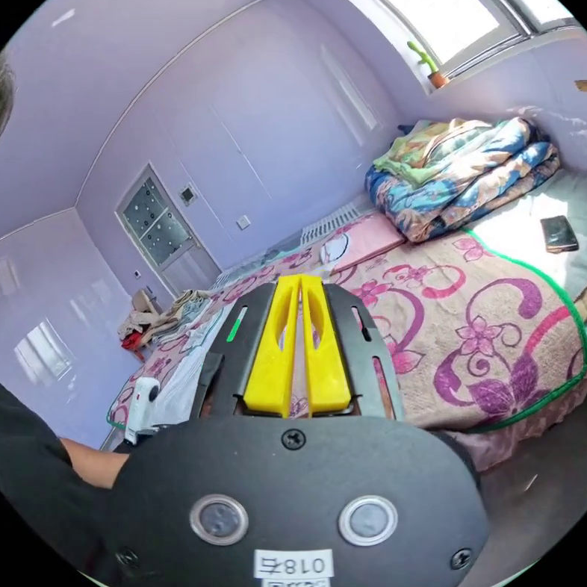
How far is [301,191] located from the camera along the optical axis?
5.432 ft

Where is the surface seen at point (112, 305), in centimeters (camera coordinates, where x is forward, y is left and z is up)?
(242.3, 265.6, -23.0)

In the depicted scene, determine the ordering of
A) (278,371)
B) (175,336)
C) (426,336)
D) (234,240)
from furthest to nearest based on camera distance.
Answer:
1. (234,240)
2. (175,336)
3. (426,336)
4. (278,371)

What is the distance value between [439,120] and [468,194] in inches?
36.71

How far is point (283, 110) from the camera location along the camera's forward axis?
1304mm

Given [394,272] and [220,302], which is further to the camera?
[220,302]

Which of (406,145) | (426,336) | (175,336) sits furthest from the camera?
(175,336)

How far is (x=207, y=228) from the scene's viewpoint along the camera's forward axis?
6.493 ft

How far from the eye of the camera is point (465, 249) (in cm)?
41.9

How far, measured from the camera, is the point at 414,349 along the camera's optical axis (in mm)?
319

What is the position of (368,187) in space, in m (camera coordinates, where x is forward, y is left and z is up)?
(1.197, -0.486, 0.681)

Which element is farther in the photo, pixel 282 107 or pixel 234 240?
pixel 234 240

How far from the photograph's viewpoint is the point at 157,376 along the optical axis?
81.7 centimetres

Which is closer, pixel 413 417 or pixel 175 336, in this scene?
pixel 413 417

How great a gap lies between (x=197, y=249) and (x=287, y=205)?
1123 millimetres

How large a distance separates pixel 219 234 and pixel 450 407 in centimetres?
215.7

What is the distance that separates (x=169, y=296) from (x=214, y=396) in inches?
116.39

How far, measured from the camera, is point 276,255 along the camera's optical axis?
1510 millimetres

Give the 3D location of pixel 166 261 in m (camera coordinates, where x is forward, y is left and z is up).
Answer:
(2.304, 1.562, 0.377)

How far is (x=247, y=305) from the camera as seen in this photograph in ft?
0.313

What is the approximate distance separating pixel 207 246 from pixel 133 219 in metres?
1.153

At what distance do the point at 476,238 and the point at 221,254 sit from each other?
2125 mm

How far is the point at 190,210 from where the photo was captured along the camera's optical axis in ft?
6.228
